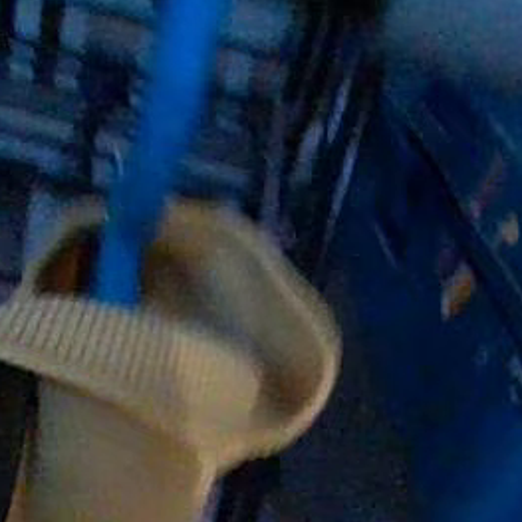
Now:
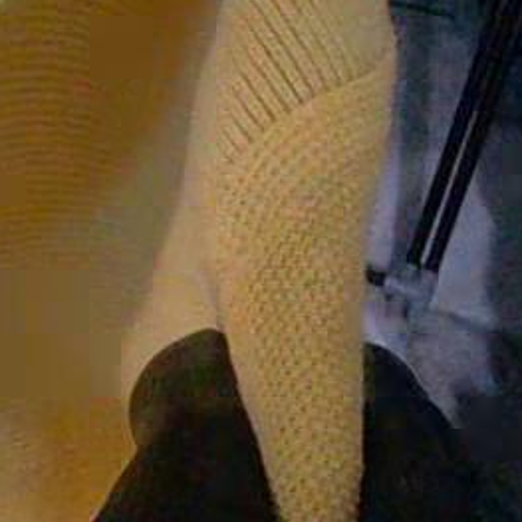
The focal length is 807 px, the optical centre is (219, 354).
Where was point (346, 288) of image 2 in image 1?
moved
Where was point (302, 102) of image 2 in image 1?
moved
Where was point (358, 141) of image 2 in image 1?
moved
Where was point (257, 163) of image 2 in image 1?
moved
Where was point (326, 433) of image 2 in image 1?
moved
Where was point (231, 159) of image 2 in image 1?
moved
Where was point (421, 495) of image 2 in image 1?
on the gripper
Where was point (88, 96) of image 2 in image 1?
moved
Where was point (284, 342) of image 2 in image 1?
moved
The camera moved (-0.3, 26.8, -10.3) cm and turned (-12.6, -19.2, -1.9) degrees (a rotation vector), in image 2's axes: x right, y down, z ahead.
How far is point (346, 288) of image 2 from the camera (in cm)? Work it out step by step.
Match in image 1: it moved, so can't triangulate
Estimated depth ≈ 6.3 cm
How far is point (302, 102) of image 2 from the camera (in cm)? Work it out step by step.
Match in image 1: it moved, so can't triangulate
Estimated depth ≈ 6.2 cm
